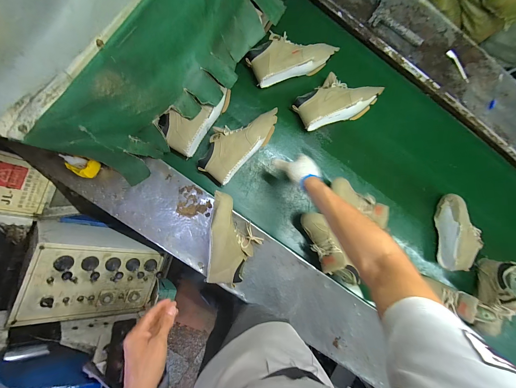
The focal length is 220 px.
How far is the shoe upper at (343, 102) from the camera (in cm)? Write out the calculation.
Edges: (291, 107), (384, 88)
True size across the line of sight ~ 33.0 cm
Apparent size = sqrt((384 - 291)**2 + (107 - 88)**2) = 95 px
Depth = focal length * true size / apparent size = 220 * 33.0 / 95 = 76.4 cm
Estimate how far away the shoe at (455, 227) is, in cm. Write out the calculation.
Edges: (455, 194), (461, 270)
True size across the line of sight ~ 27.9 cm
Apparent size = sqrt((461 - 455)**2 + (270 - 194)**2) = 76 px
Depth = focal length * true size / apparent size = 220 * 27.9 / 76 = 80.8 cm
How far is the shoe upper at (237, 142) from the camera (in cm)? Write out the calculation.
Edges: (277, 107), (209, 175)
True size across the line of sight ~ 31.6 cm
Apparent size = sqrt((277 - 209)**2 + (175 - 107)**2) = 96 px
Depth = focal length * true size / apparent size = 220 * 31.6 / 96 = 72.4 cm
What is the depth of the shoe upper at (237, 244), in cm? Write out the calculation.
Edges: (230, 195), (218, 284)
True size across the line of sight ~ 27.5 cm
Apparent size = sqrt((230 - 218)**2 + (284 - 195)**2) = 90 px
Depth = focal length * true size / apparent size = 220 * 27.5 / 90 = 67.2 cm
